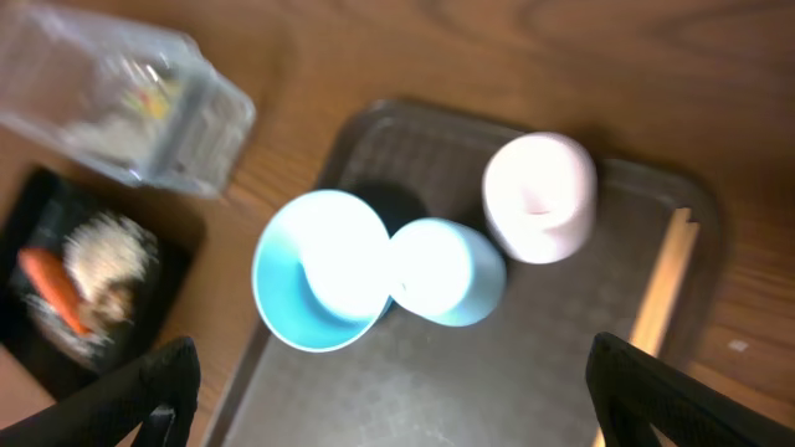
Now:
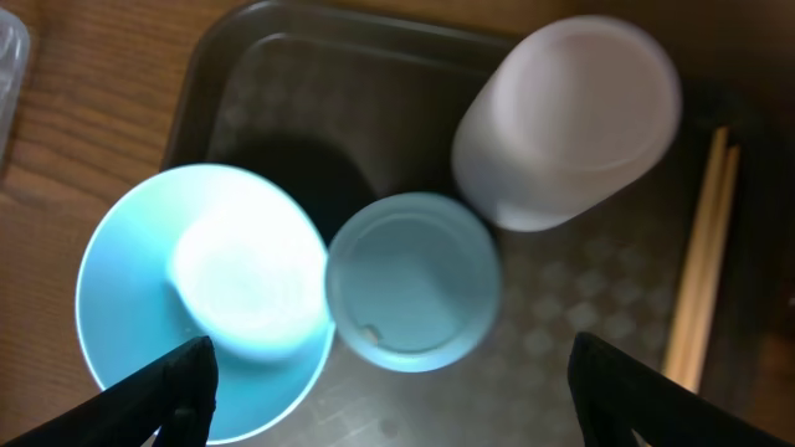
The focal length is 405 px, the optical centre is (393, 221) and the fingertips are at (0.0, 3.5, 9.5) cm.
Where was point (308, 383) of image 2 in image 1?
[367, 325]
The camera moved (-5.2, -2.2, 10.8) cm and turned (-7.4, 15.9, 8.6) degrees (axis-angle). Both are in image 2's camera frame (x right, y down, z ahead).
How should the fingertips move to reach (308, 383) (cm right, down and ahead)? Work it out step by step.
In image 1: (367, 325)
Lens distortion: small
Without the rotation = (367, 325) rotated by (7.4, -15.9, -8.6) degrees = (264, 286)
Shift in y = 286 - 383 = -97 px
Pixels from centre = 286 - 221 = 65 px
Depth = (focal length * move down - pixels from centre * move ahead) / shift = (405 * (-2.2) - 65 * 10.8) / (-97) = (-891 - 702) / (-97) = -1593 / (-97) = 16.4 cm
Right of the camera = (x - centre x) * depth / focal length = (308 - 393) * 16.4 / 405 = -3.4 cm
Down from the camera = (y - centre y) * depth / focal length = (383 - 221) * 16.4 / 405 = 6.6 cm
From the fingertips = (right, down, depth) - fingertips = (-3.4, 6.6, 16.4) - (0.0, 3.5, 9.5) = (-3.4, 3.1, 6.9) cm
Between the fingers? no
